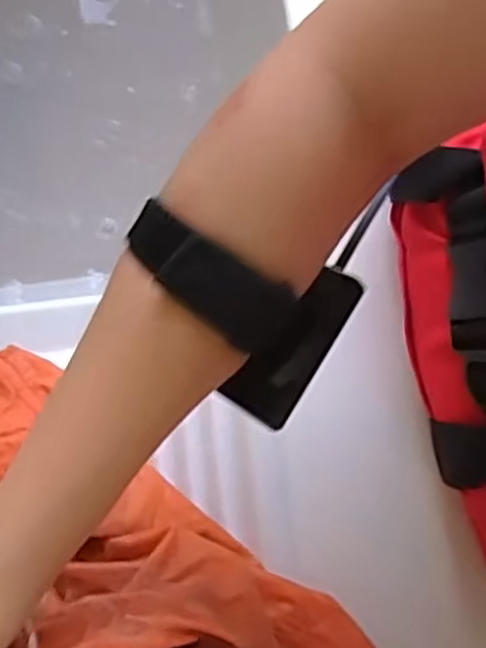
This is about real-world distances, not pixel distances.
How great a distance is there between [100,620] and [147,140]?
0.380 m

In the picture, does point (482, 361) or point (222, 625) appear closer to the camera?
point (222, 625)

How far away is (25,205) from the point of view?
565mm

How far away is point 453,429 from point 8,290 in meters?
0.340

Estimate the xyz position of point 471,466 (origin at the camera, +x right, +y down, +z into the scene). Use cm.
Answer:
(10.9, 6.5, 39.2)

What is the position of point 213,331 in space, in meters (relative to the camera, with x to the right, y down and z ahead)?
(-0.011, 0.001, 0.247)

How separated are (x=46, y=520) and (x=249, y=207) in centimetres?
12.0

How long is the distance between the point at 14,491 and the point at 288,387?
110mm

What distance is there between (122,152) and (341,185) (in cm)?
37.0

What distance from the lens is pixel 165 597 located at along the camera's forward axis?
1.059ft

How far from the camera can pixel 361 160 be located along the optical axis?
0.234 m

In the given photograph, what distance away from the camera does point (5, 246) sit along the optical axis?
56.7 centimetres

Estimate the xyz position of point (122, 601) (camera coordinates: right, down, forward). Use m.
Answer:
(-0.051, 0.110, 0.312)

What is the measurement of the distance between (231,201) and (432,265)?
191mm

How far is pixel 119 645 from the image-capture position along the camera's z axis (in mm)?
290

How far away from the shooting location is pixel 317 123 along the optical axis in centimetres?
21.9

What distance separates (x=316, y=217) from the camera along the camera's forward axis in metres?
0.242

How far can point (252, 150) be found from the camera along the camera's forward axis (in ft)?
0.738

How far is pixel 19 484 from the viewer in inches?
9.52
